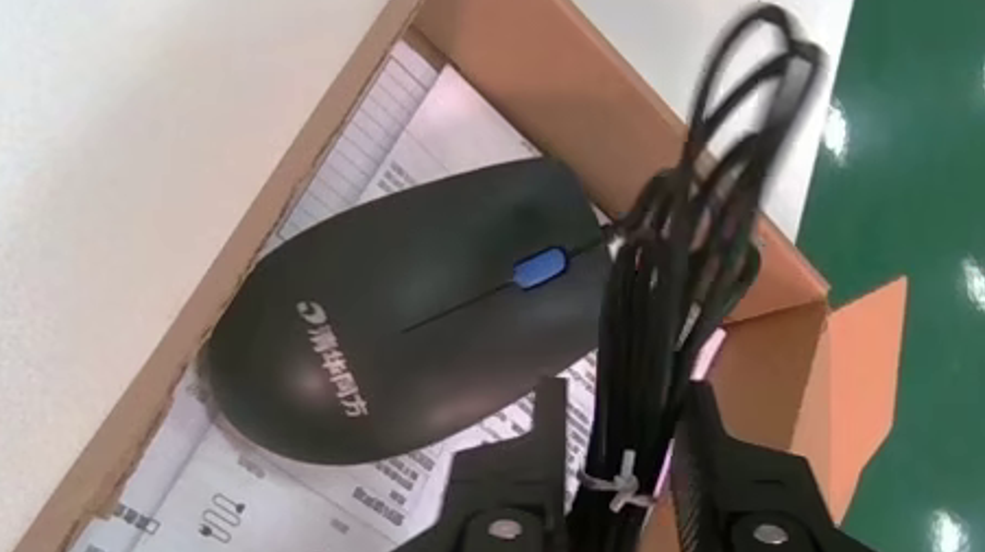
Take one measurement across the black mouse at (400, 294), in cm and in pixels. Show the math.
Actual size ~ 5.9 cm
Edge pixels: (363, 205), (457, 431)
Apparent size = sqrt((457 - 363)**2 + (431 - 205)**2) = 245 px
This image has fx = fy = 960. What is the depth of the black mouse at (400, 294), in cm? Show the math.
Depth = focal length * actual size / apparent size = 960 * 5.9 / 245 = 23.1 cm
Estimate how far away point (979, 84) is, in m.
2.148
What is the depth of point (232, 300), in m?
0.217
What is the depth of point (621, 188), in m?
0.312
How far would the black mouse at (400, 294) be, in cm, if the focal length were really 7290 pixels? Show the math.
Depth = focal length * actual size / apparent size = 7290 * 5.9 / 245 = 175.6 cm
